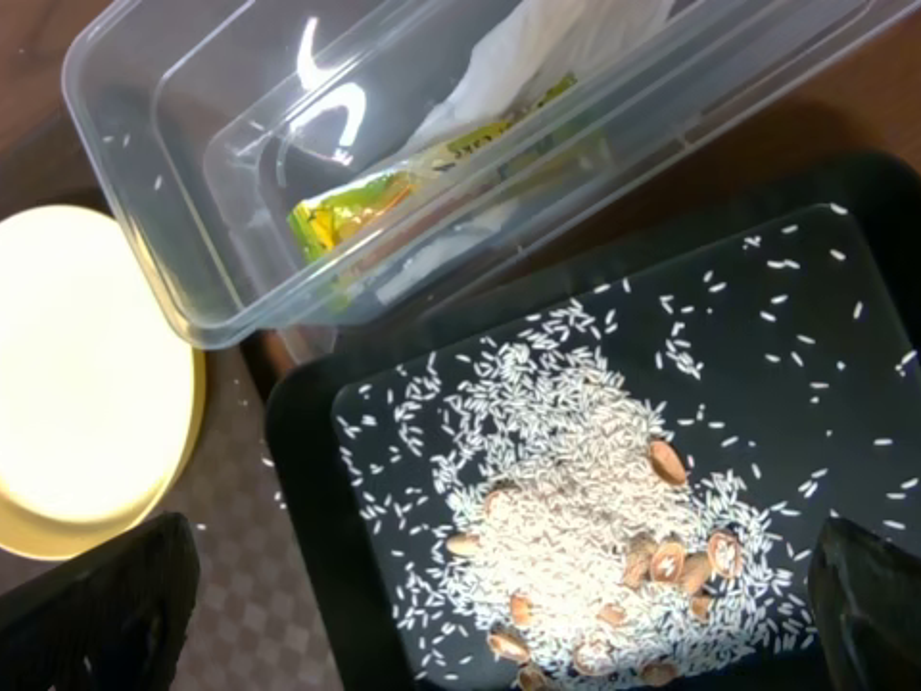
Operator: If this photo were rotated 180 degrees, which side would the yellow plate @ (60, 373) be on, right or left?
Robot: right
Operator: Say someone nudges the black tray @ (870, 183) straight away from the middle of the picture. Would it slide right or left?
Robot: right
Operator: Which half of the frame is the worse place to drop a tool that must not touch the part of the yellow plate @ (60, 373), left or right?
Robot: left
